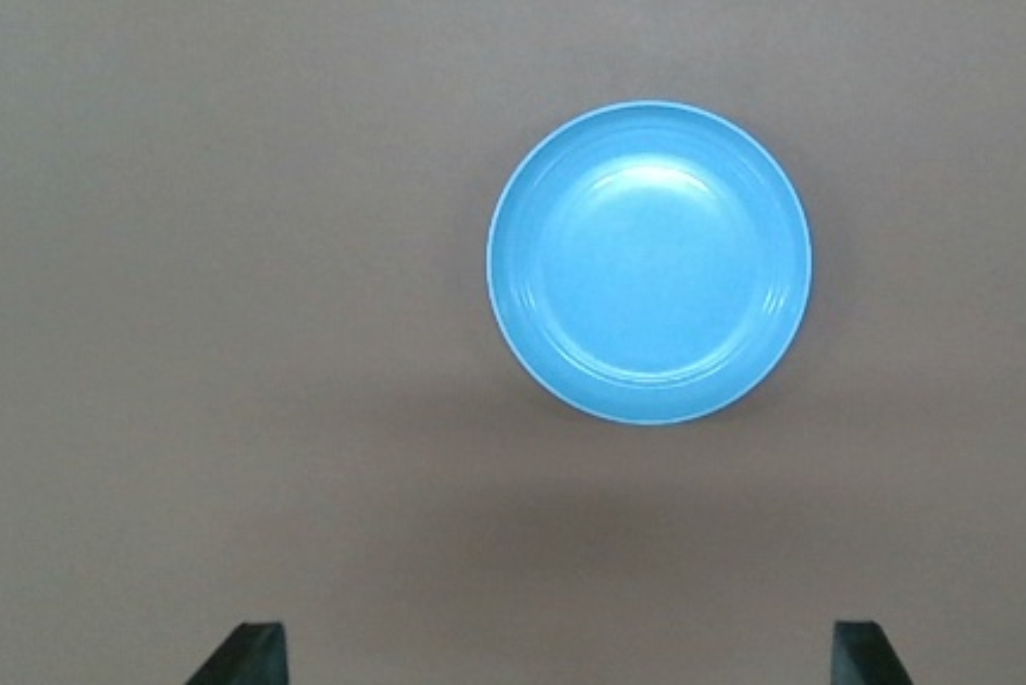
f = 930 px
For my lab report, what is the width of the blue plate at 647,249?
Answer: 19.6 centimetres
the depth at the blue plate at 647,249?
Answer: 57.9 centimetres
